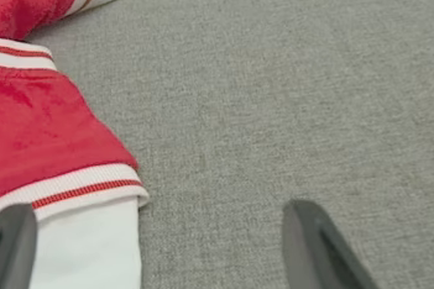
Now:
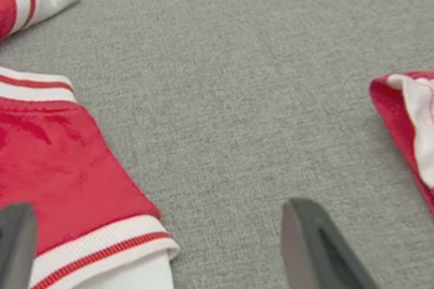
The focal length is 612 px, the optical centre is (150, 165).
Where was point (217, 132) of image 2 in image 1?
[292, 138]
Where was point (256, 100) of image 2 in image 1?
[335, 104]
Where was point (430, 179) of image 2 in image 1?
out of view
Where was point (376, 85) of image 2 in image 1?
out of view
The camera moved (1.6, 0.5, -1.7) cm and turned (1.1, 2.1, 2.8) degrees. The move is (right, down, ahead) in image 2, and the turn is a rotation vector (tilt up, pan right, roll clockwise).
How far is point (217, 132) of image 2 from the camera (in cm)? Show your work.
Same point in image 1: (292, 138)
Lens distortion: small
With the camera's turn undone = (292, 138) rotated by (-1.1, -2.1, -2.8) degrees = (267, 144)
Disparity in x = 267 − 217 = 50 px
Pixels from centre = 267 − 150 = 117 px
Depth = (focal length × move right − pixels from centre × move ahead) / disparity = (612 × 1.6 − 117 × (-1.7)) / 50 = (979.2 − (-198.9)) / 50 = 1178.1 / 50 = 23.6 cm
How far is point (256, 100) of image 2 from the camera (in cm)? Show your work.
Same point in image 1: (335, 104)
Lens distortion: small
With the camera's turn undone = (335, 104) rotated by (-1.1, -2.1, -2.8) degrees = (308, 108)
Disparity in x = 308 − 256 = 52 px
Pixels from centre = 308 − 150 = 158 px
Depth = (focal length × move right − pixels from centre × move ahead) / disparity = (612 × 1.6 − 158 × (-1.7)) / 52 = (979.2 − (-268.6)) / 52 = 1247.8 / 52 = 24.0 cm
